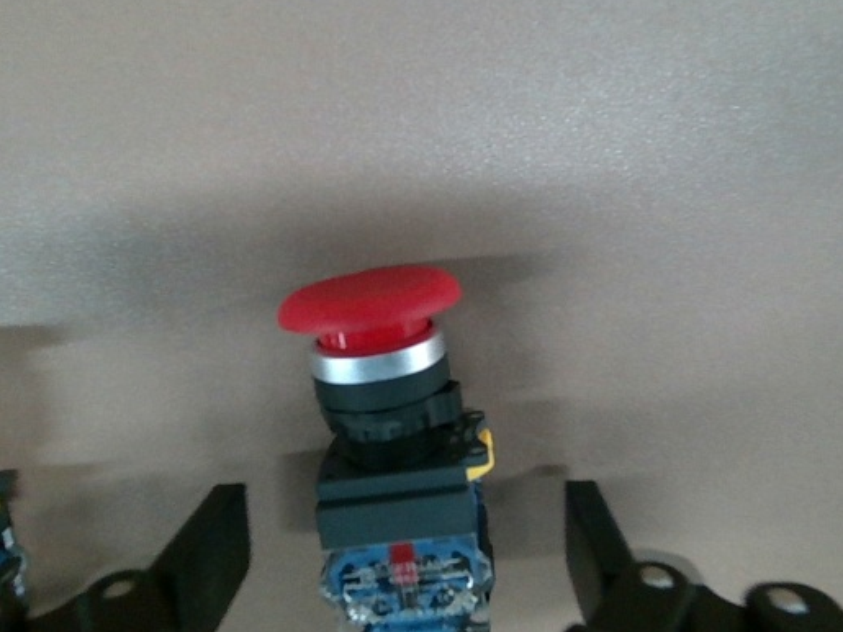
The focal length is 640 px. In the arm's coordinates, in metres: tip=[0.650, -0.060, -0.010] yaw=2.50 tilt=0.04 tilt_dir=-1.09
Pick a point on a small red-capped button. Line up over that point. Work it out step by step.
Small red-capped button: pixel (365, 313)
Spot straight below the gripper: (405, 501)
Offset right in the image ≈ -0.004 m
Offset up in the image ≈ 0.054 m
Image right, in the arm's axes = (cos(yaw), sin(yaw)) = (cos(2.50), sin(2.50)) = (-0.801, 0.598)
Image up, in the arm's axes = (-sin(yaw), cos(yaw)) = (-0.598, -0.801)
Move = offset right · image right + offset up · image up = -0.004 · (-0.801, 0.598) + 0.054 · (-0.598, -0.801) = (-0.029, -0.046) m
Target = tip + move = (0.650, -0.060) + (-0.029, -0.046) = (0.621, -0.106) m
Length of the move = √((-0.029)² + (-0.046)²) = 0.054 m
Already lined up (within 0.02 m)? 0.054 ≥ 0.02, so no
